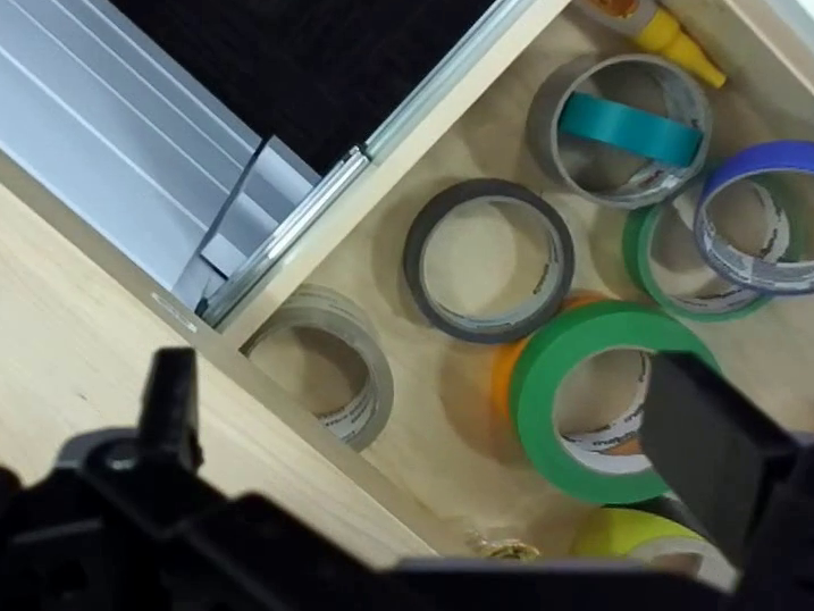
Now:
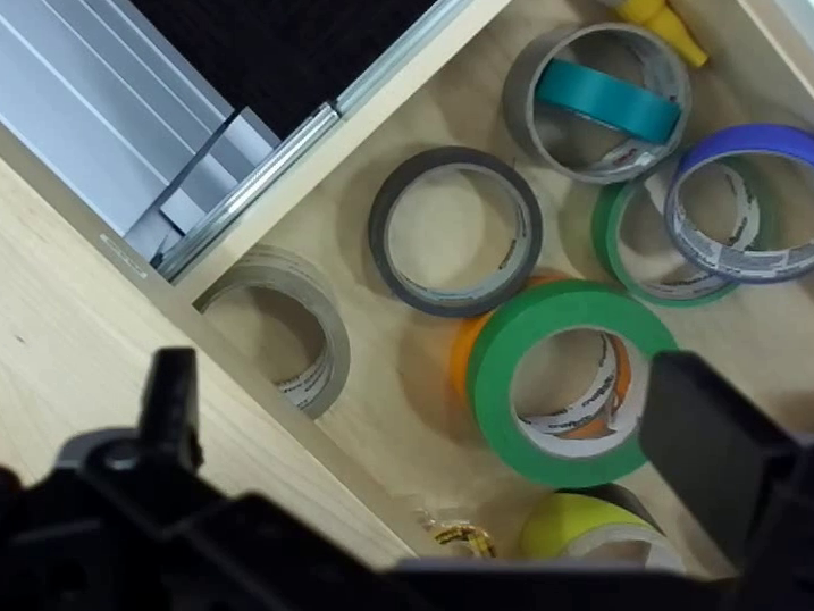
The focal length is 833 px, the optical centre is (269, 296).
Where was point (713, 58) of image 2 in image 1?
[732, 78]
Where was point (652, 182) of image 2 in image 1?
[680, 201]
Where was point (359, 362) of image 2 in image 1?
[402, 392]
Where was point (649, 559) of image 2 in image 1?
[699, 569]
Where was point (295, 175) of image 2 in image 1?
[331, 219]
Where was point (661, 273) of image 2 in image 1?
[694, 287]
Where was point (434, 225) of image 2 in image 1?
[467, 256]
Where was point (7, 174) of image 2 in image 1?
[63, 244]
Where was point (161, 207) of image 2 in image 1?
[202, 252]
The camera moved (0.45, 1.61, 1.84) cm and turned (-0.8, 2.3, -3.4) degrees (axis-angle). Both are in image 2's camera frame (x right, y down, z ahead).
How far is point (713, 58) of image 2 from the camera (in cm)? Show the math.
Match in image 1: (732, 78)
Lens distortion: small
With the camera's turn undone = (732, 78) rotated by (0.8, -2.3, 3.4) degrees = (703, 97)
Shift in y = 97 - 58 = 39 px
Pixels from centre = 97 - 296 = -199 px
Depth = (focal length * move down - pixels from centre * move ahead) / shift = (833 * 1.61 - (-199) * 1.84) / 39 = (1341.13 - (-366.16)) / 39 = 1707.29 / 39 = 43.8 cm
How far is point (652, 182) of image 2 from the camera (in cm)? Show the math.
Match in image 1: (680, 201)
Lens distortion: small
With the camera's turn undone = (680, 201) rotated by (0.8, -2.3, 3.4) degrees = (645, 214)
Shift in y = 214 - 182 = 32 px
Pixels from centre = 214 - 296 = -82 px
Depth = (focal length * move down - pixels from centre * move ahead) / shift = (833 * 1.61 - (-82) * 1.84) / 32 = (1341.13 - (-150.88)) / 32 = 1492.01 / 32 = 46.6 cm
